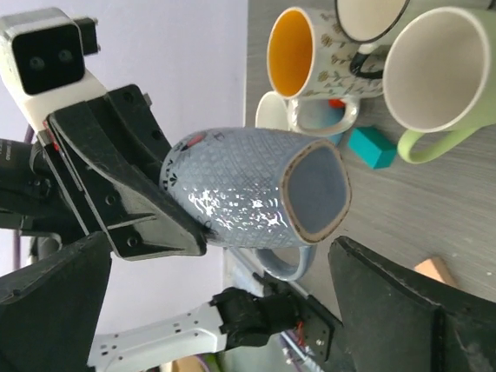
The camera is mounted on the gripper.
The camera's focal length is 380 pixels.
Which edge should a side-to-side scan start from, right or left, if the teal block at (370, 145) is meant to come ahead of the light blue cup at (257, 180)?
right
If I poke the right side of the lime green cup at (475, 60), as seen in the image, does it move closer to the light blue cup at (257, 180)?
yes
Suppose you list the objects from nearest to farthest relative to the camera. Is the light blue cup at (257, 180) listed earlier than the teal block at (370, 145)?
yes
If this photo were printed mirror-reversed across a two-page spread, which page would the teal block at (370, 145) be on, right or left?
left
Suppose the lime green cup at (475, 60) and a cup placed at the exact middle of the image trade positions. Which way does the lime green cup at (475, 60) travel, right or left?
left
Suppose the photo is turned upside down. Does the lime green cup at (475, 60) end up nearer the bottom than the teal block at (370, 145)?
yes
